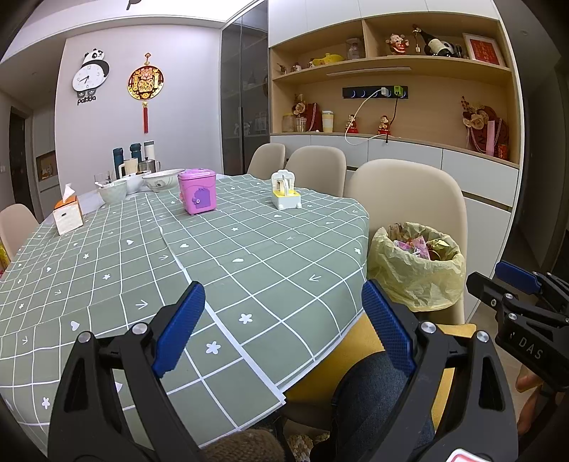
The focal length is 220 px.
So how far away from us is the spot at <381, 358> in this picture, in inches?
10.7in
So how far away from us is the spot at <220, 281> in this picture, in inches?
9.8in
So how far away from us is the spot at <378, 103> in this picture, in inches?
45.6in
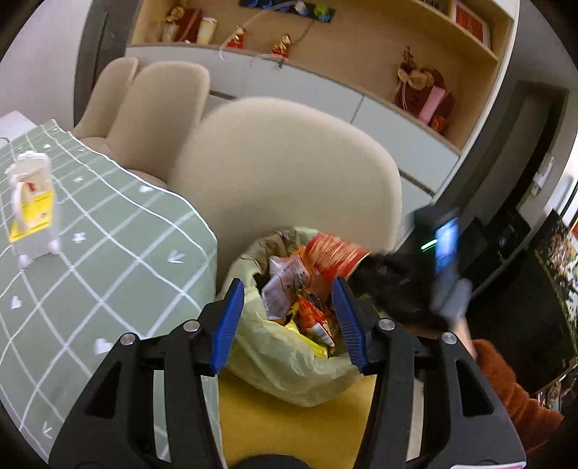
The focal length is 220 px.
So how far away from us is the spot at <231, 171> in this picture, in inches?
10.8in
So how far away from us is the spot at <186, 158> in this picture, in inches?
9.7in
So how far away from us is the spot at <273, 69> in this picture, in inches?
24.5in
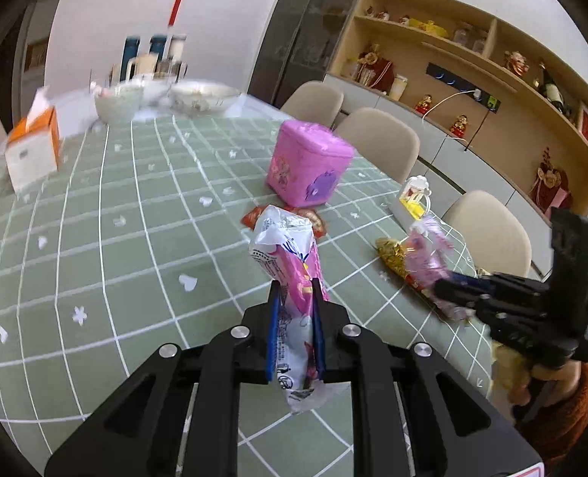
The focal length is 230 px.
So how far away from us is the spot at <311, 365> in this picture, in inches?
3.5in
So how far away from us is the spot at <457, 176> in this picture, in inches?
33.5in
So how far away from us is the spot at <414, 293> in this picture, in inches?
9.7in
